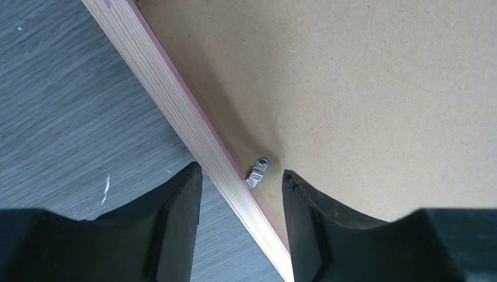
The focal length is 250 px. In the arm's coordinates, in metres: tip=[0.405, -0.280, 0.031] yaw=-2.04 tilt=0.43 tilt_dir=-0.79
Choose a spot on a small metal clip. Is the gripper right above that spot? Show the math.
Small metal clip: pixel (261, 164)
Where the gripper would land: (240, 161)
Offset right in the picture: about 0.014 m
Offset up in the picture: about -0.003 m
Picture right, in the arm's axes = (cos(yaw), sin(yaw)) = (cos(-2.04), sin(-2.04)) = (-0.452, -0.892)
Picture up, in the arm's axes = (-sin(yaw), cos(yaw)) = (0.892, -0.452)
Move = offset right * picture right + offset up * picture up = 0.014 * (-0.452, -0.892) + (-0.003) * (0.892, -0.452) = (-0.009, -0.011) m
Target = tip + move = (0.405, -0.280) + (-0.009, -0.011) = (0.396, -0.291) m
Distance to move = sqrt((-0.009)^2 + (-0.011)^2) = 0.014 m
Lined up (within 0.02 m)? 0.014 < 0.02, so yes
